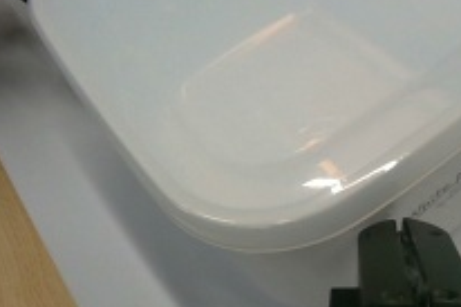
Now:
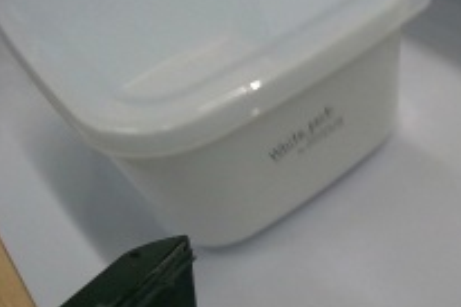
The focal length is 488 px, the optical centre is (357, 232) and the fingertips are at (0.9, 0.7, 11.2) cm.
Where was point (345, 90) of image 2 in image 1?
out of view
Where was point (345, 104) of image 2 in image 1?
out of view
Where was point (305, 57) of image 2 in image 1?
out of view
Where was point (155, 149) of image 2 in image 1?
[274, 244]
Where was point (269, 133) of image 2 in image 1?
[414, 196]
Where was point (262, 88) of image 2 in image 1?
[423, 154]
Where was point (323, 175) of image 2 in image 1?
[454, 219]
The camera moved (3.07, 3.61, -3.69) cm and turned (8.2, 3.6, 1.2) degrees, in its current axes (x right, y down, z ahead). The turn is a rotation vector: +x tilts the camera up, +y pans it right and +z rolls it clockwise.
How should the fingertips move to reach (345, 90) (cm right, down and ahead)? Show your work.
Same point in image 1: out of view, so can't triangulate
Estimated depth ≈ 15.7 cm
Right of the camera = (x − centre x) × depth ÷ focal length = (345 − 357) × 15.7 ÷ 488 = -0.4 cm
Down from the camera = (y − centre y) × depth ÷ focal length = (90 − 232) × 15.7 ÷ 488 = -4.6 cm
From the fingertips = (right, down, depth) − fingertips = (-0.4, -4.6, 15.7) − (0.9, 0.7, 11.2) = (-1.3, -5.3, 4.5) cm
Between the fingers? no
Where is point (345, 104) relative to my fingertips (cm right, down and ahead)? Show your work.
Same point in image 1: out of view, so can't triangulate
Estimated depth ≈ 16.1 cm
Right of the camera = (x − centre x) × depth ÷ focal length = (345 − 357) × 16.1 ÷ 488 = -0.4 cm
Down from the camera = (y − centre y) × depth ÷ focal length = (104 − 232) × 16.1 ÷ 488 = -4.2 cm
From the fingertips = (right, down, depth) − fingertips = (-0.4, -4.2, 16.1) − (0.9, 0.7, 11.2) = (-1.3, -4.9, 4.9) cm
Between the fingers? no
